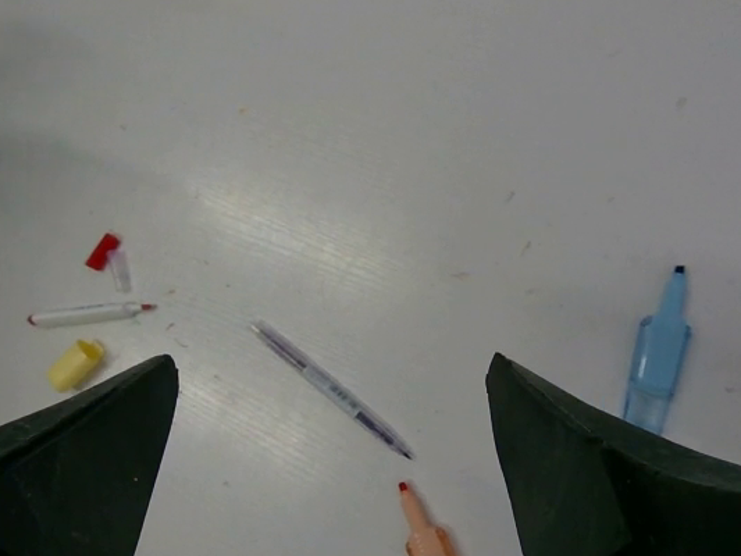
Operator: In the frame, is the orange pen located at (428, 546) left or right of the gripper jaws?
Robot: right
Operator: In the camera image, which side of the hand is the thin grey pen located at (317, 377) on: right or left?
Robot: left
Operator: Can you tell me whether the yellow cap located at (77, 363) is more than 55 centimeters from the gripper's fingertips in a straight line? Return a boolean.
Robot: False
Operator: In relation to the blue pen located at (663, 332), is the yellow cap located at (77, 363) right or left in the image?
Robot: left
